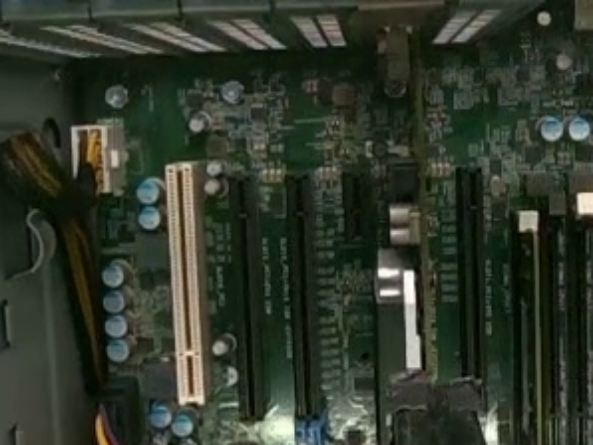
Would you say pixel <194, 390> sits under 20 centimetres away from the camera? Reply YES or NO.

NO.

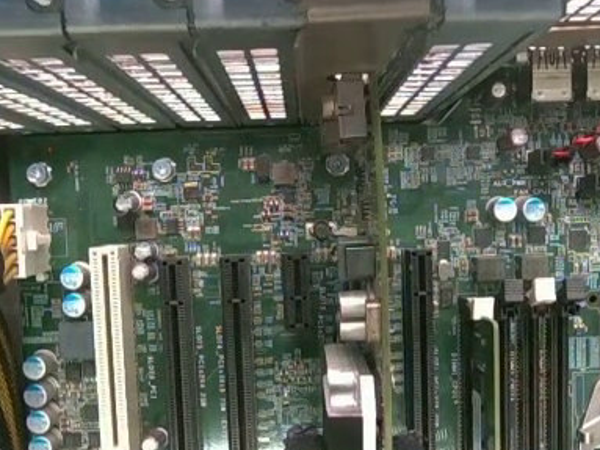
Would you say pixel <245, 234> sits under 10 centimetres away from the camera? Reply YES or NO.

NO.

